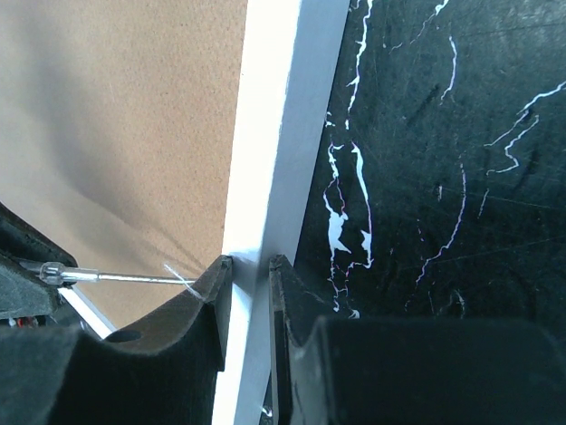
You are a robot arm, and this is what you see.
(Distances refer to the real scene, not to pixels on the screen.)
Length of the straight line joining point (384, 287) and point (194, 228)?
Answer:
8.4 cm
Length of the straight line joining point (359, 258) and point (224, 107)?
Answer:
7.2 cm
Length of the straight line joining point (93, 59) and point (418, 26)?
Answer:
14.7 cm
